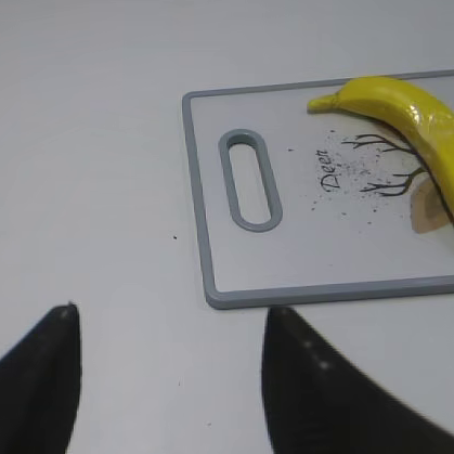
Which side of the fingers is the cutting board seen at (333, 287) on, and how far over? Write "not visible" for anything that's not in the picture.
right by 116 mm
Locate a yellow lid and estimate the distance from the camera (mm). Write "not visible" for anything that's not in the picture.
not visible
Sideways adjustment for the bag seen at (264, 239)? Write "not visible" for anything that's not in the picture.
not visible
